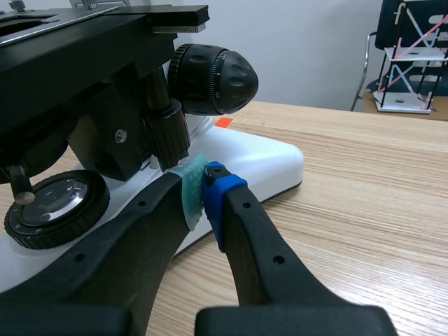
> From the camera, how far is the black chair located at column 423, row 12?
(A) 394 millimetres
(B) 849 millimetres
(B)
